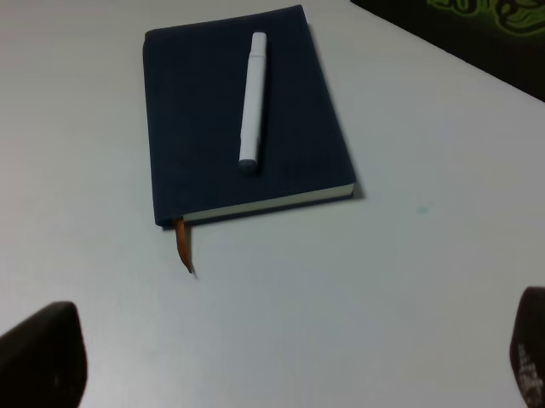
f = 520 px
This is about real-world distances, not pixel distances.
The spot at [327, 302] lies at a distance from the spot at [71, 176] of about 23 centimetres.
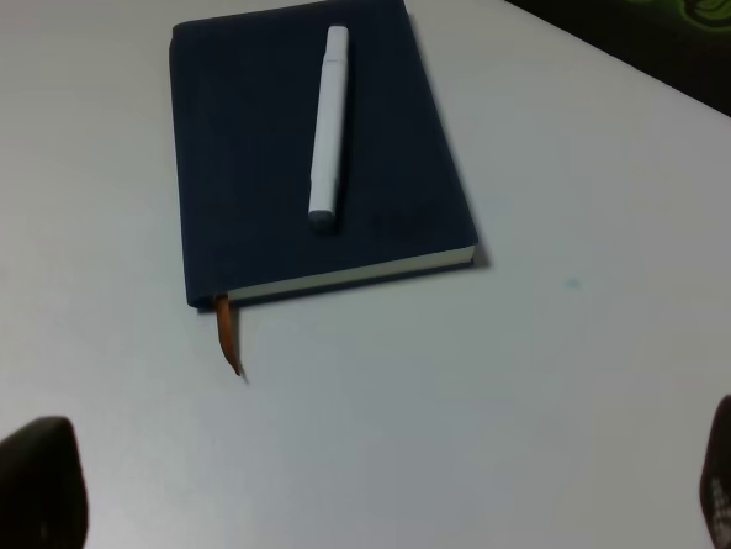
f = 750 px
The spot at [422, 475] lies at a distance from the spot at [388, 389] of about 5 centimetres.
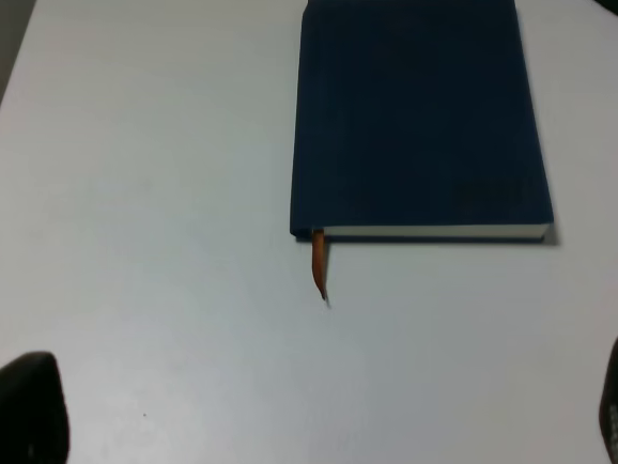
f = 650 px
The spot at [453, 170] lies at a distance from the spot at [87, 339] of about 24 centimetres.
